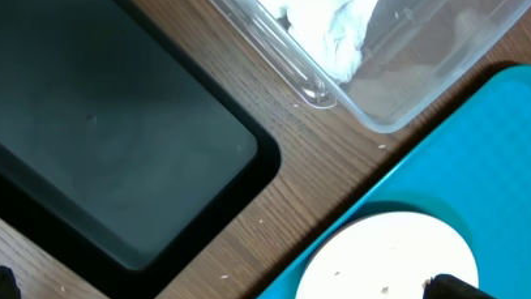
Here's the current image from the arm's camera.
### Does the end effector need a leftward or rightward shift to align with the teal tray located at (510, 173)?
Right, that's it.

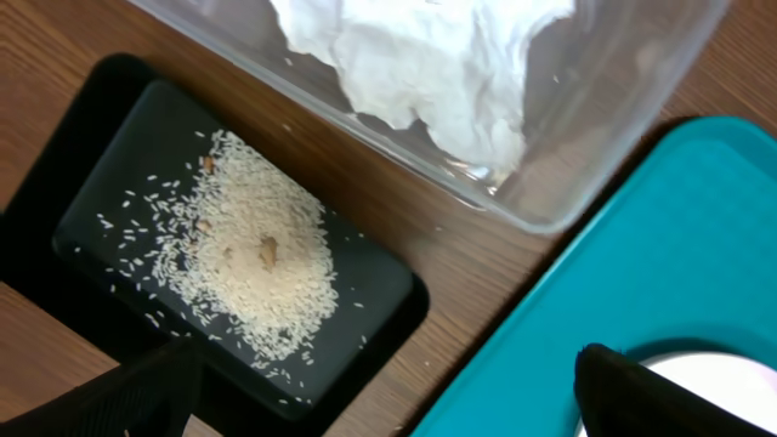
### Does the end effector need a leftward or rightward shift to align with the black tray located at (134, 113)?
Left, that's it.

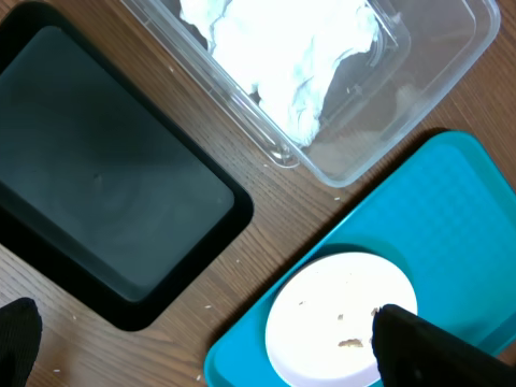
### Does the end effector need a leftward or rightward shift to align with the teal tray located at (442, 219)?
Right, that's it.

